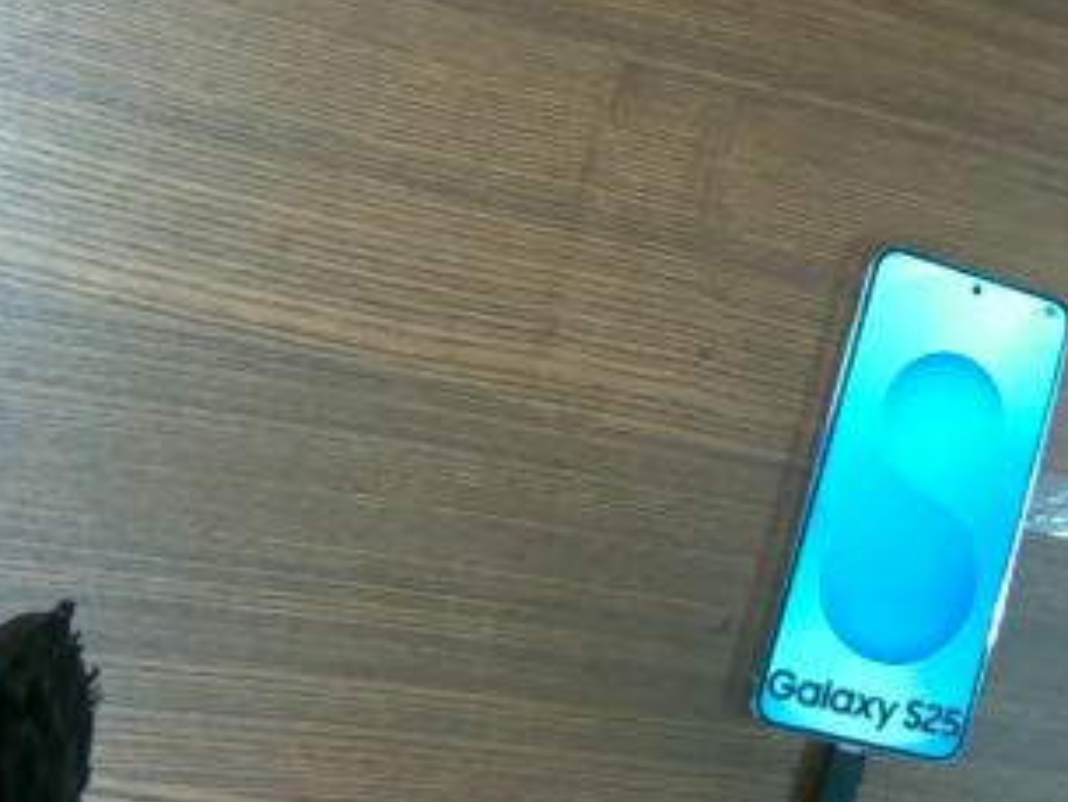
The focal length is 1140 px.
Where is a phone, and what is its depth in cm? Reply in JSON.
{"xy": [954, 365], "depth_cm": 34.5}
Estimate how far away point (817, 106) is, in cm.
34.5
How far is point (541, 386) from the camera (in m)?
0.323
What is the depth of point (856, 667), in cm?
33.7
